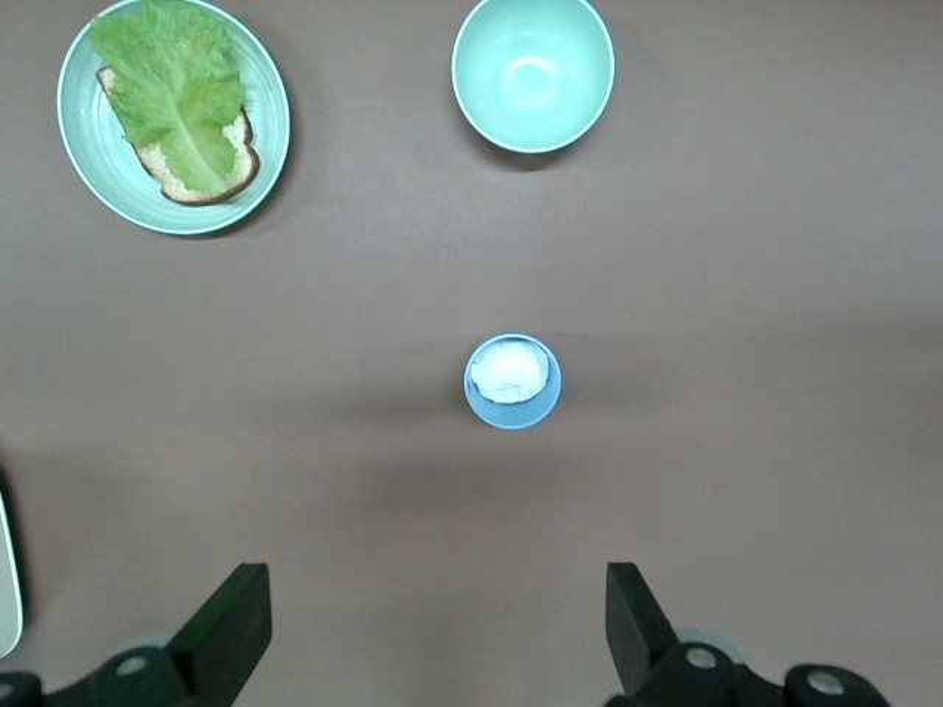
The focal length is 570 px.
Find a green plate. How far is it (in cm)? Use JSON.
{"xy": [106, 162], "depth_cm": 51.2}
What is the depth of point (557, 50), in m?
0.503
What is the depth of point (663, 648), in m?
0.112
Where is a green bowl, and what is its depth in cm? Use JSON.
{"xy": [532, 59], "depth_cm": 50.8}
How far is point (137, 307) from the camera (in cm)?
54.8
